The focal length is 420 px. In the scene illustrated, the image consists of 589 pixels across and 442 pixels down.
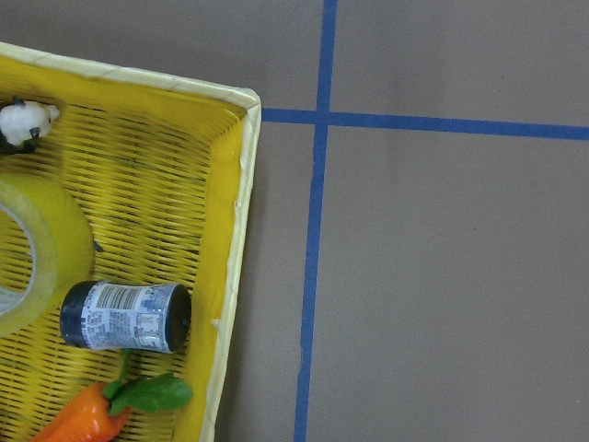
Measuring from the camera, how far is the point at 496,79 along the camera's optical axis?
1.061 feet

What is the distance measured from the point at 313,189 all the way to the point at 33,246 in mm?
199

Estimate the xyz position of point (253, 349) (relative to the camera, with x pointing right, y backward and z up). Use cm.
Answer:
(-3.3, -34.5, -10.5)

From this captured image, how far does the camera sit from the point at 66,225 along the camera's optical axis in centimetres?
29.9

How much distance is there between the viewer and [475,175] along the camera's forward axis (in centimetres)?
33.1

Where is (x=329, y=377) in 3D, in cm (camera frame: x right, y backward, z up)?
(2.9, -34.7, -12.9)

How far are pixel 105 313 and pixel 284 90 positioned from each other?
0.206 metres

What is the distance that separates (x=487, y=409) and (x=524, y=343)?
63 millimetres

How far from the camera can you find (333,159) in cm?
33.0

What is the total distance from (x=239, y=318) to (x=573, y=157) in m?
0.291

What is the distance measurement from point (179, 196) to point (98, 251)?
0.259ft

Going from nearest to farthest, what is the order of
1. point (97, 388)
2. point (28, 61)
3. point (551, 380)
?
point (28, 61), point (97, 388), point (551, 380)

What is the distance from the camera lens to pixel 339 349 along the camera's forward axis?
345mm

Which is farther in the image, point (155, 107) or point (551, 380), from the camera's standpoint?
point (551, 380)

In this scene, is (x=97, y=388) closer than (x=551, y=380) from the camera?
Yes

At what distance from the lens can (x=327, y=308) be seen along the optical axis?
13.45 inches

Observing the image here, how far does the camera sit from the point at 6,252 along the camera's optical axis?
1.095 ft

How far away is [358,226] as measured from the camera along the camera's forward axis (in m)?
0.335

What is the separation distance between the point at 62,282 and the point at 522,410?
1.214ft

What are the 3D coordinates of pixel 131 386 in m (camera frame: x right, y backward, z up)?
(-0.123, -0.318, -0.125)

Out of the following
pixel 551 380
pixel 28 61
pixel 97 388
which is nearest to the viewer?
pixel 28 61

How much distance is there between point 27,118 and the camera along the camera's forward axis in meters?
0.289

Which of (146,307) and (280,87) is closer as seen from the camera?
(146,307)
